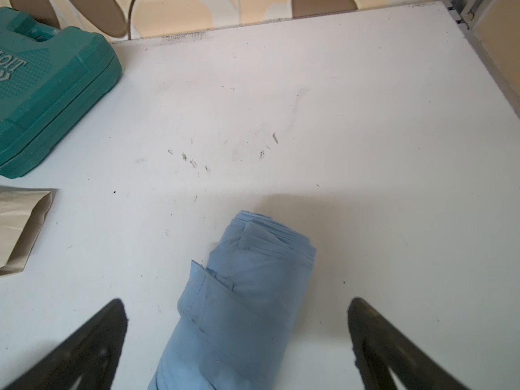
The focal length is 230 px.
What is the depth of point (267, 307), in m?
0.134
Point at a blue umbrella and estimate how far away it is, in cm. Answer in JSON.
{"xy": [249, 283], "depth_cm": 14.0}
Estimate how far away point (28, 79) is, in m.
0.258
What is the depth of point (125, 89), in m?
0.314
